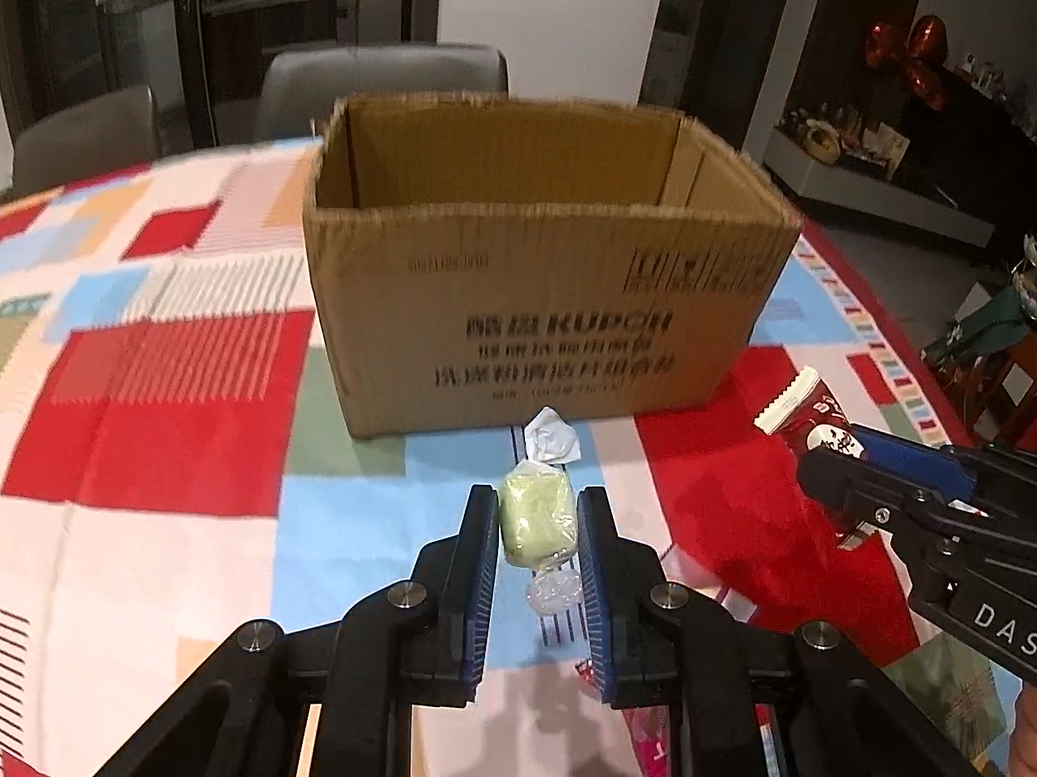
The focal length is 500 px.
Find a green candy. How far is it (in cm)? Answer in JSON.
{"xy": [538, 521], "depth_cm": 11.4}
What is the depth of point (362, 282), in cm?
19.5
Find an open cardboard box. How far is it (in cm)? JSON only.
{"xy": [536, 278], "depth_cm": 21.2}
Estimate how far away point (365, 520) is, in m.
0.250
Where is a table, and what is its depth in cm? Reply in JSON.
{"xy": [161, 407], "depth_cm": 27.4}
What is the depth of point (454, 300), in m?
0.213
